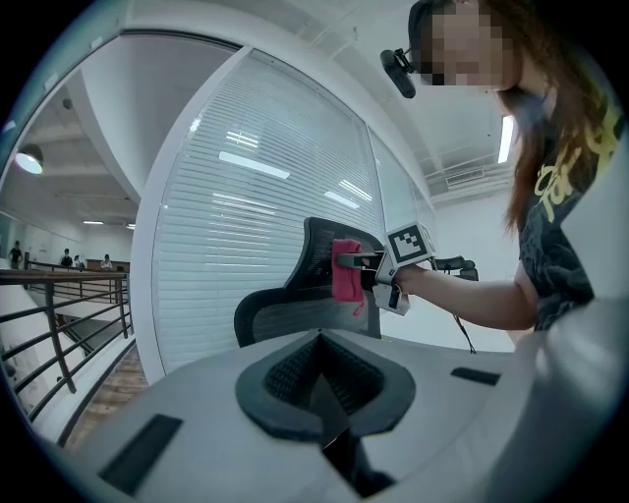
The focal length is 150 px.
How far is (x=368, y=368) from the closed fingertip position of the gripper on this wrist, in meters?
0.053

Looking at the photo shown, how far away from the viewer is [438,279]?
211 millimetres

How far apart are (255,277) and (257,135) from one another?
1.705 ft

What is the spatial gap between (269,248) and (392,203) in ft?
3.567

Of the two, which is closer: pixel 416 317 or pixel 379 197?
pixel 416 317

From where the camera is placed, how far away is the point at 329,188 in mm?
662

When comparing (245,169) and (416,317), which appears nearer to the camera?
(245,169)

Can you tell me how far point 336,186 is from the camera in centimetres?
69.5

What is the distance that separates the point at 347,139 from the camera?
0.861 meters

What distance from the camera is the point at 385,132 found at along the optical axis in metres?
1.370

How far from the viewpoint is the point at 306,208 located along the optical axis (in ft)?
1.831

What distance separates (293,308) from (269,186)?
1.309 feet

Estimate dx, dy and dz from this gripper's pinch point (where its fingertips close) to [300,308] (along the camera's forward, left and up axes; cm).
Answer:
(26.5, 4.8, -9.6)

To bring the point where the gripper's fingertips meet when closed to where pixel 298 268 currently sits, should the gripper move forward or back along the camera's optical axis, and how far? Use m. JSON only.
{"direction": "forward", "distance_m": 0.155}

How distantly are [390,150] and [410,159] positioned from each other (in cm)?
105.6

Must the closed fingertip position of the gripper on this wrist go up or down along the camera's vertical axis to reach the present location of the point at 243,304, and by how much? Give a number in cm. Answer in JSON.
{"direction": "down", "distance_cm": 5.3}

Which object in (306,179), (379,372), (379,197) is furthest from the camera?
(379,197)

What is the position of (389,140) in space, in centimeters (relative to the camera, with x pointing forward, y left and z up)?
(137.1, -86.2, 129.6)

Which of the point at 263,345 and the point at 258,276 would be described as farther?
the point at 258,276

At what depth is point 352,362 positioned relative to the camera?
0.232 ft

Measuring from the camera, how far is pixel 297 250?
504 millimetres

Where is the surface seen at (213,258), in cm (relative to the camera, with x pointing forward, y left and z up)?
(33.3, 25.7, -1.6)

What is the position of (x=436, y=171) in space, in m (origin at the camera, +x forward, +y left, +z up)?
(2.559, -2.768, 1.850)

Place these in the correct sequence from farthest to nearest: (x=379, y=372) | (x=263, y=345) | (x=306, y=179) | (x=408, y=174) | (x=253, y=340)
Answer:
(x=408, y=174), (x=306, y=179), (x=253, y=340), (x=263, y=345), (x=379, y=372)

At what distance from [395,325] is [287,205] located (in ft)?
2.261

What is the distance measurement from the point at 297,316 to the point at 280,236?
9.94 inches

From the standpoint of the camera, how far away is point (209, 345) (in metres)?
0.288
